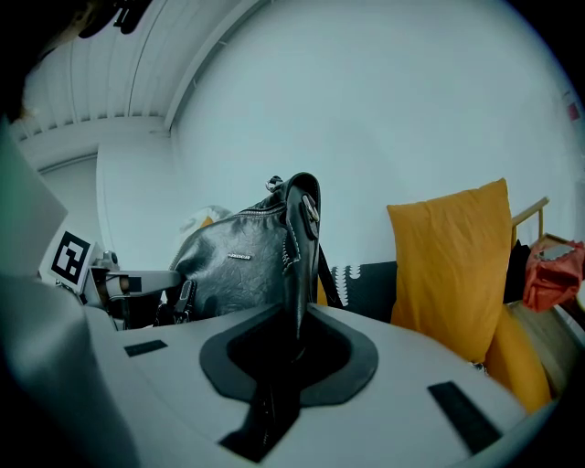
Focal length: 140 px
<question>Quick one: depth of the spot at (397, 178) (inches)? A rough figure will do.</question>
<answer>It's 16 in away.</answer>
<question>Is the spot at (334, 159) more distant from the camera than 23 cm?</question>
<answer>yep</answer>
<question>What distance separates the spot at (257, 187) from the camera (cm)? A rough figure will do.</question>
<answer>Roughly 72 cm from the viewpoint.</answer>
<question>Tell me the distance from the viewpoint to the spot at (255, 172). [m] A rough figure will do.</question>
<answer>I'd estimate 0.70 m.</answer>
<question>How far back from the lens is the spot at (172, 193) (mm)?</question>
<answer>It's roughly 1320 mm from the lens.</answer>
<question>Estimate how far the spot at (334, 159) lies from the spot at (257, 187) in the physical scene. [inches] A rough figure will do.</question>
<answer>About 17 in.</answer>
